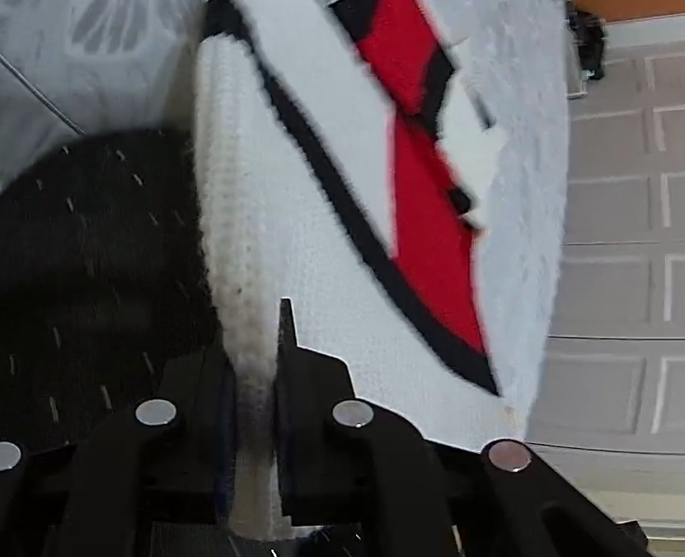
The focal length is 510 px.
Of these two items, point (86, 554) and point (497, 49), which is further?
point (497, 49)

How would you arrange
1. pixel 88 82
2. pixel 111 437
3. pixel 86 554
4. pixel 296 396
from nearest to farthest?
pixel 86 554
pixel 111 437
pixel 296 396
pixel 88 82

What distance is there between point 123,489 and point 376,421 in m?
0.04

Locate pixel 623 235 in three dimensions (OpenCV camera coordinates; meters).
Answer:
(1.142, -0.117, 1.817)

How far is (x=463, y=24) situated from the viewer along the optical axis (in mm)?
643

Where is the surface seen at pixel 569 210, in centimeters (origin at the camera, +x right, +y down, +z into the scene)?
(97.9, -24.6, 200.6)

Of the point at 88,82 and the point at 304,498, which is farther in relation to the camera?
the point at 88,82

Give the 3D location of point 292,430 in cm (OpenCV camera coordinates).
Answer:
(-0.8, 2.5, 8.1)

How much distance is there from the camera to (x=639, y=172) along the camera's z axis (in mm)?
1910

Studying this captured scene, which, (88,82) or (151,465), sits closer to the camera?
(151,465)

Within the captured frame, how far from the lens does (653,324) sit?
5.216 ft

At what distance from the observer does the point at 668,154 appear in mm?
1864

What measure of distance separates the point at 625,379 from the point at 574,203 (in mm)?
808

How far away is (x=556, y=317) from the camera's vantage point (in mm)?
1811

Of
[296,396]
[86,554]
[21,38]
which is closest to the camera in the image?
[86,554]

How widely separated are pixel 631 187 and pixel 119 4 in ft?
7.12

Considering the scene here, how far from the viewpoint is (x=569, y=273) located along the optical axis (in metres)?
1.87

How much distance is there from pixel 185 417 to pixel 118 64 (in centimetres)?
21.2

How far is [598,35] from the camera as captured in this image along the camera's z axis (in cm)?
213.9

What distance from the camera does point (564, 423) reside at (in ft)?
5.25

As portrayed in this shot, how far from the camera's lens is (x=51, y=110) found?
0.21 metres
